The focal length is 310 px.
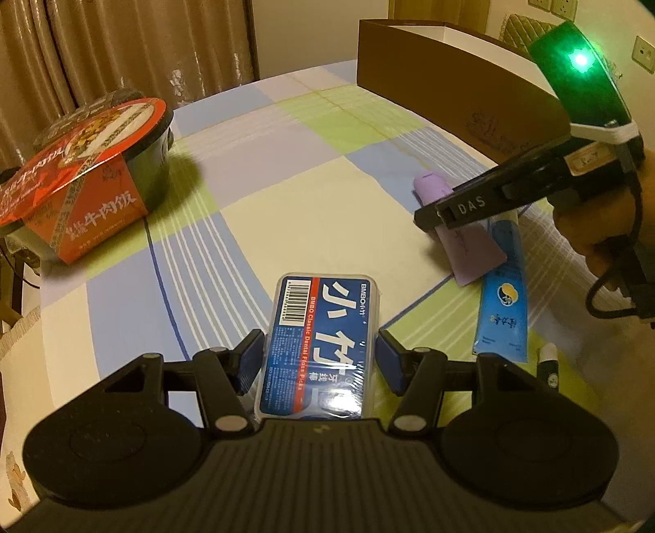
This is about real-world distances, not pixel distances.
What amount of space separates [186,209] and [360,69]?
356 millimetres

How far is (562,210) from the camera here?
5.78 inches

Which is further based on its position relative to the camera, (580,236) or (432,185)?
(432,185)

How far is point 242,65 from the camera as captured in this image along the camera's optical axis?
114.9 cm

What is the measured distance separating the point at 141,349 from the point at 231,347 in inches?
2.75

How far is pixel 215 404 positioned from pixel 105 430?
2.9cm

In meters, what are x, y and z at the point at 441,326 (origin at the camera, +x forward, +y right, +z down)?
(0.198, 0.084, 0.045)

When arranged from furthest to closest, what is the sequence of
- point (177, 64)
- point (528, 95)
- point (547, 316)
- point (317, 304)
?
point (177, 64) > point (528, 95) > point (547, 316) > point (317, 304)

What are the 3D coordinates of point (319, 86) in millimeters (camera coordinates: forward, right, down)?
(443, -3, -286)

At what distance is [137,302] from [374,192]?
0.230 metres

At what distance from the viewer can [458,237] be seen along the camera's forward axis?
0.224 meters

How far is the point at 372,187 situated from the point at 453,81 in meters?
0.191

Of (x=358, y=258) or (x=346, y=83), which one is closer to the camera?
(x=358, y=258)

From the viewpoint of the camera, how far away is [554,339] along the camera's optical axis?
18.3 centimetres

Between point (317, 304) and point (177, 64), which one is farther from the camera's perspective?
point (177, 64)

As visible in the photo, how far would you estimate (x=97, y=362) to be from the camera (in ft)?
0.575

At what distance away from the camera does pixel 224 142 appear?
340 mm

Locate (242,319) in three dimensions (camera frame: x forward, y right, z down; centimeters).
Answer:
(20.3, -5.4, 4.0)

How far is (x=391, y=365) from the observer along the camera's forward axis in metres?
0.115

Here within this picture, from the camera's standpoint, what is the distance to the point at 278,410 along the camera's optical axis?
12.5 cm

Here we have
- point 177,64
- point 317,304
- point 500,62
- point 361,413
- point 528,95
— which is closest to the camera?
point 361,413

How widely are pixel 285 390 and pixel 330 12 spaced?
3.137 ft

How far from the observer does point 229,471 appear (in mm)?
45
